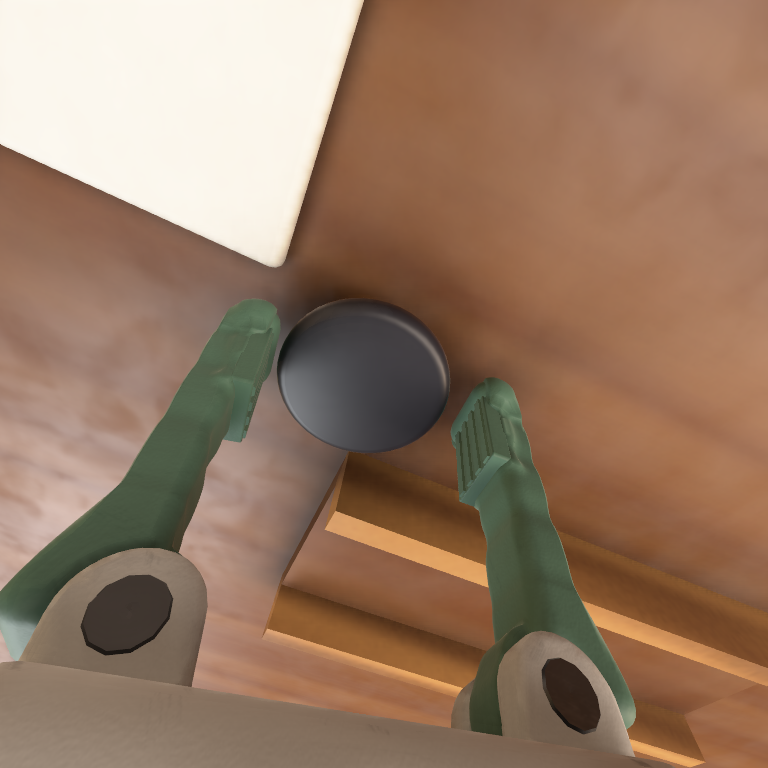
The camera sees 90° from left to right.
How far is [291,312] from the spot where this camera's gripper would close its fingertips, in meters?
0.039

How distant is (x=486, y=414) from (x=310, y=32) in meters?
0.111

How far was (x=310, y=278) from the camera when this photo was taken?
5.25 inches

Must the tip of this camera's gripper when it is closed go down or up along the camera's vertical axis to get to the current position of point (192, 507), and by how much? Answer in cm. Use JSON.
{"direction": "down", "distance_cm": 2.7}

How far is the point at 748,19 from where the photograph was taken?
0.092 m

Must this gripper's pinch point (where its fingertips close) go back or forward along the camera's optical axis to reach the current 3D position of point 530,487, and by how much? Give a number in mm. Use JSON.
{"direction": "back", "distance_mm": 35}

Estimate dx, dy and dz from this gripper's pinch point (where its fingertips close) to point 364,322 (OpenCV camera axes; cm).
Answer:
(-0.2, -1.7, -1.9)

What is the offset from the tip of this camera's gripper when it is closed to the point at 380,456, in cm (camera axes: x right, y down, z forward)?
(0.2, 3.5, 3.7)

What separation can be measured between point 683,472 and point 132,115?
23.5cm

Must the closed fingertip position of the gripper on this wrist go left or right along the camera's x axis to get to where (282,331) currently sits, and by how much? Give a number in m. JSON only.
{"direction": "left", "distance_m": 0.034}

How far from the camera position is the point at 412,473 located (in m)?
0.177

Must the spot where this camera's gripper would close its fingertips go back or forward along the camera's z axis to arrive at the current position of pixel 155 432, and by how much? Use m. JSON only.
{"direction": "back", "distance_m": 0.062}

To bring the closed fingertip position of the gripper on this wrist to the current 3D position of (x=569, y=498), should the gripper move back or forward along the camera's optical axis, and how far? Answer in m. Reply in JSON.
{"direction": "forward", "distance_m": 0.042}

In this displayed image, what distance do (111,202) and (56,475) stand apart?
0.151 m

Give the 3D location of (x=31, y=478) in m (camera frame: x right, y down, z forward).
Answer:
(-0.184, 0.049, 0.199)

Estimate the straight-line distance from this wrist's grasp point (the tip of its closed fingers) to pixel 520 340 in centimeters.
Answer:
5.5

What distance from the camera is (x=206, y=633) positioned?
271 millimetres

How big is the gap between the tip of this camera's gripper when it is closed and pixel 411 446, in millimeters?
47

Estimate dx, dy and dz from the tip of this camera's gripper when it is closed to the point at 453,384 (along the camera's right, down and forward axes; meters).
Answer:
(0.031, 0.002, 0.015)

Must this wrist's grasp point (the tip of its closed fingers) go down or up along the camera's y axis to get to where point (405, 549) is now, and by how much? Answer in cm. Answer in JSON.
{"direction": "down", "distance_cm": 6.7}
